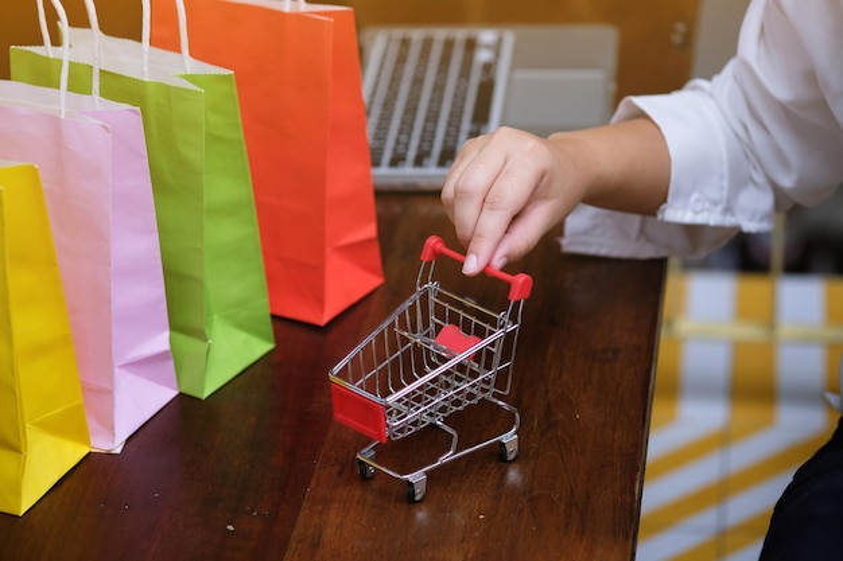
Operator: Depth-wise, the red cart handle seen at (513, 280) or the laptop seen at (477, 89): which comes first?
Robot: The red cart handle.
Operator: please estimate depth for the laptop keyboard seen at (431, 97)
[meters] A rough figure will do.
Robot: 1.38 meters.
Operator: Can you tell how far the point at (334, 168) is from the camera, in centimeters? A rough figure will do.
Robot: 110 centimeters.
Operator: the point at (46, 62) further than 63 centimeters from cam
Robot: Yes.
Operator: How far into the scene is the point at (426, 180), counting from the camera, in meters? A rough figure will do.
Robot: 1.28 meters.
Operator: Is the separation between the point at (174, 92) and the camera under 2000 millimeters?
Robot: Yes.
